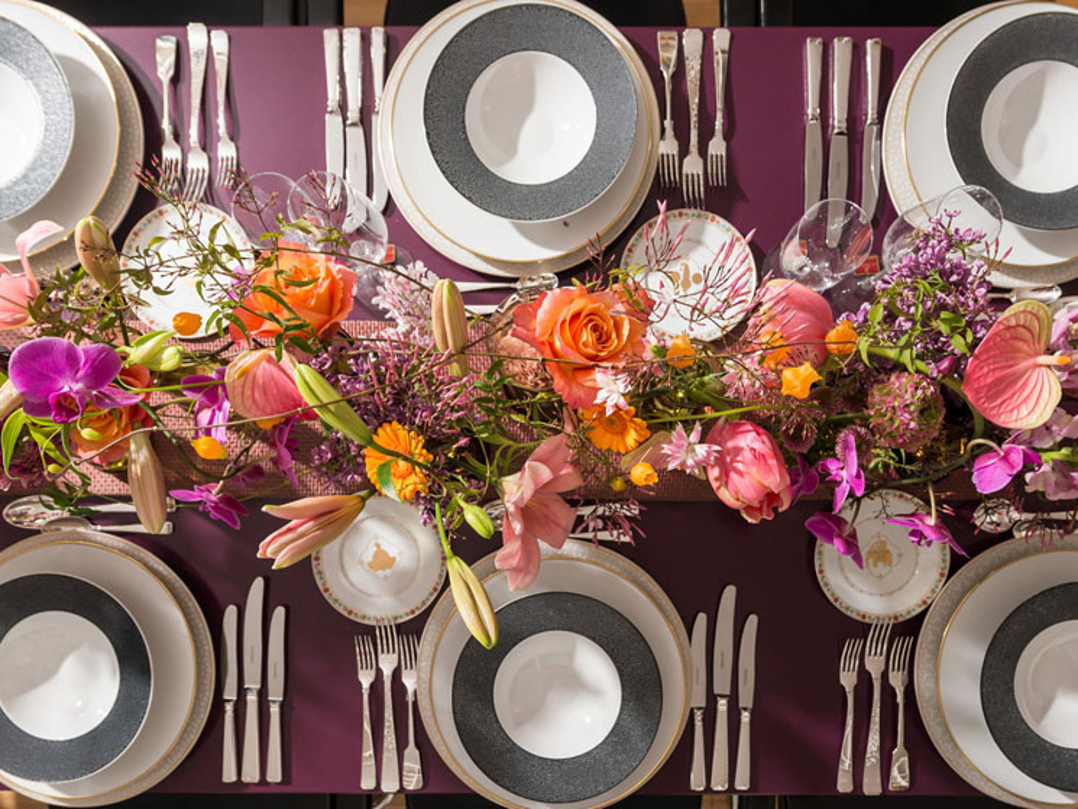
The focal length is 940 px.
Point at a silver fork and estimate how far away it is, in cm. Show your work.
Pixel: (196, 93)
Edge pixels: (194, 201), (197, 23)
Size in the image = √((197 − 194)² + (201 − 23)²) = 178 px
True size ≈ 20.7 cm
Depth = focal length × true size ÷ size in the image = 940 × 20.7 ÷ 178 = 109.3 cm
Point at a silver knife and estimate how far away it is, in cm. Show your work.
Pixel: (252, 680)
Edge pixels: (249, 783), (256, 578)
Size in the image = √((256 − 249)² + (783 − 578)²) = 205 px
True size ≈ 23.7 cm
Depth = focal length × true size ÷ size in the image = 940 × 23.7 ÷ 205 = 108.7 cm
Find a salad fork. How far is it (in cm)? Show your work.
Pixel: (408, 688)
Edge pixels: (408, 636), (413, 788)
Size in the image = √((413 − 408)² + (788 − 636)²) = 152 px
True size ≈ 17.5 cm
Depth = focal length × true size ÷ size in the image = 940 × 17.5 ÷ 152 = 108.2 cm
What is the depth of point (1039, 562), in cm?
106.9
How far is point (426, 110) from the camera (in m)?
1.040
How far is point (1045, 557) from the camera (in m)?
1.069
